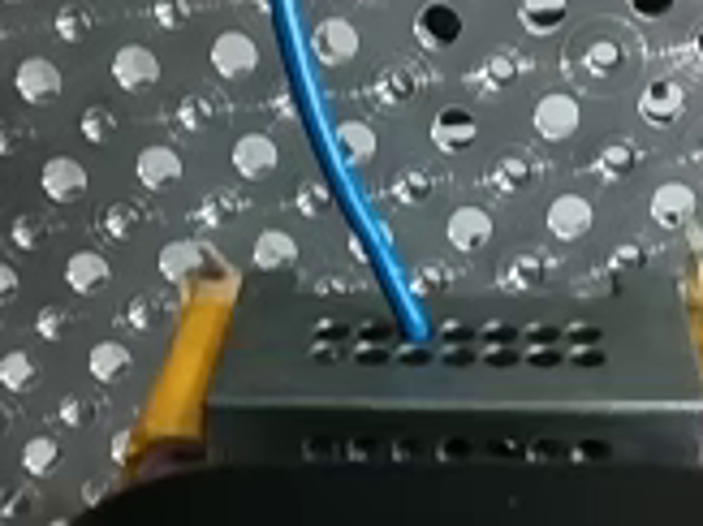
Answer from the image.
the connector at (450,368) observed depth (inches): 4.3
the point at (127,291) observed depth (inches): 11.0
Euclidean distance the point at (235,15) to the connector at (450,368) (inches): 6.3
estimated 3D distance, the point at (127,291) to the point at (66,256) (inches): 0.6
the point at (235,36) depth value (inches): 10.1
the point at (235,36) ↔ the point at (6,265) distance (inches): 2.8
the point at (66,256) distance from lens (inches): 11.0
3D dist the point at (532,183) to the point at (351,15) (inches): 1.9
